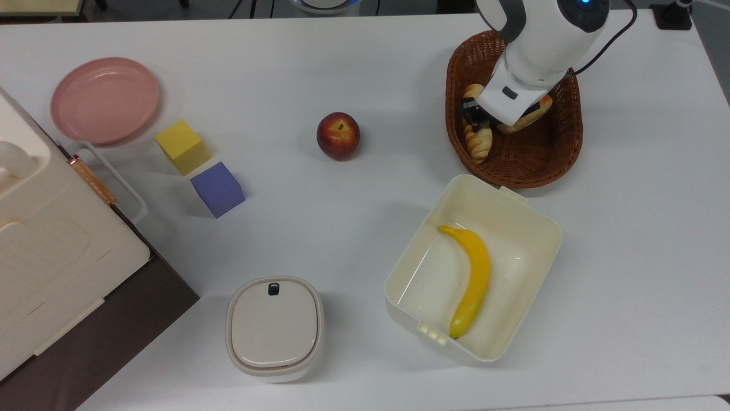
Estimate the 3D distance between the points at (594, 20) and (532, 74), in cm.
10.8
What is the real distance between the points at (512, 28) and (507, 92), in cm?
9.0
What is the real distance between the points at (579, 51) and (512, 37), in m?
0.088
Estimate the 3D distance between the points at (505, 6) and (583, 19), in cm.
9.7
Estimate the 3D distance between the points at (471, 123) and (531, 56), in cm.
23.2
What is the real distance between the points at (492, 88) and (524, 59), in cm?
6.2
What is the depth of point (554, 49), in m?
0.610
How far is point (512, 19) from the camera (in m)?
0.631
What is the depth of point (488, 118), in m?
0.845
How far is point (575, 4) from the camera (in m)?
0.574
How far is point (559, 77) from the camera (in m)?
0.686
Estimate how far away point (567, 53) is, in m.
0.612
